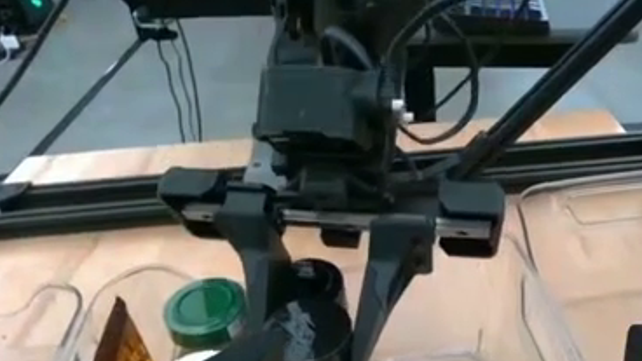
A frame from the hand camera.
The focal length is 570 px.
If the green lid at 204,306 is tapped gently on its left side as the camera sees it, so it shifts a bit, are the black cap at 302,290 and the green lid at 204,306 closer together or further apart afterwards?
closer together
Is a rightward sweep from the image centre the one that risks meeting the green lid at 204,306?
no
Which of the gripper's sides, right or left, faces the black cap at 302,290 from the wrist camera's view?
left
